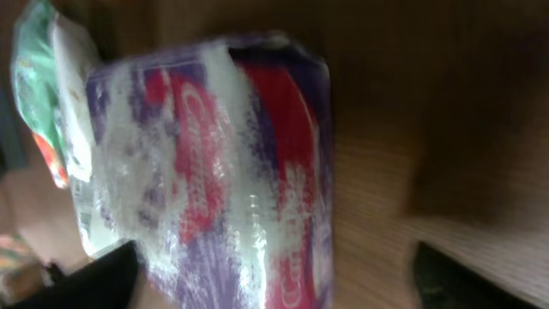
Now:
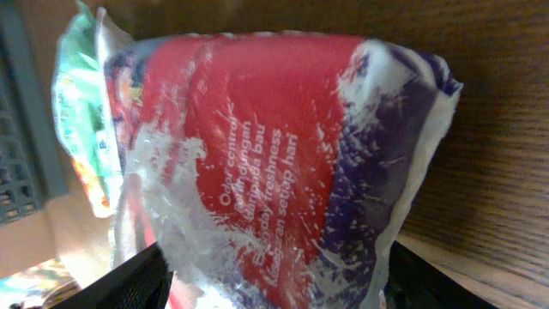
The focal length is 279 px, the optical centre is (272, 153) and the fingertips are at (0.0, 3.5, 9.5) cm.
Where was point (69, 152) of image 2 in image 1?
[29, 127]
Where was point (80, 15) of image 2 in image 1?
[38, 3]
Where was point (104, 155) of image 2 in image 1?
[61, 131]
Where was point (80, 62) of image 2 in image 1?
[37, 48]
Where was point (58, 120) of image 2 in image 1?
[17, 96]
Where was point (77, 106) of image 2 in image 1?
[36, 87]
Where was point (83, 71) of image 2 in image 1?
[40, 57]
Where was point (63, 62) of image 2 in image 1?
[22, 46]
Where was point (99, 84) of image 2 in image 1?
[54, 69]
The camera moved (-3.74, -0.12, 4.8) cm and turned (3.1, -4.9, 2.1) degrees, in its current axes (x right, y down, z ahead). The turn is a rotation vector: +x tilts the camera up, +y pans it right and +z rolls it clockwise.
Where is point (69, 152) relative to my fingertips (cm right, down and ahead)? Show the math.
Match in image 1: (29, 127)
Lens distortion: small
With the camera's turn undone = (29, 127) rotated by (-3.1, 4.9, -2.1) degrees = (68, 151)
Parallax in x = 68 - 69 = -1 px, too small to triangulate
Depth: about 25.1 cm
Right of the camera = (x - centre x) * depth / focal length = (69 - 272) * 25.1 / 279 = -18.3 cm
Down from the camera = (y - centre y) * depth / focal length = (152 - 153) * 25.1 / 279 = -0.1 cm
Offset = (right, down, depth) - fingertips = (-18.3, -0.1, 25.1) - (0.0, 3.5, 9.5) = (-18.3, -3.6, 15.6) cm
Between the fingers? no
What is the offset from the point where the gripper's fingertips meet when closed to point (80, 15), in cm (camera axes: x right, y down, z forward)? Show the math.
Match in image 1: (38, 3)
Lens distortion: small
With the camera's turn undone = (38, 3) rotated by (-3.1, 4.9, -2.1) degrees = (77, 38)
Parallax in y = 38 - 15 = 23 px
Pixels from centre = 38 - 153 = -115 px
Depth = (focal length * move down - pixels from centre * move ahead) / parallax = (279 * (-0.12) - (-115) * 4.8) / 23 = (-33.48 - (-552)) / 23 = 518.52 / 23 = 22.5 cm
Right of the camera: about -15.7 cm
Down from the camera: about -11.2 cm
Offset = (right, down, depth) - fingertips = (-15.7, -11.2, 22.5) - (0.0, 3.5, 9.5) = (-15.7, -14.7, 13.0) cm
Between the fingers? no
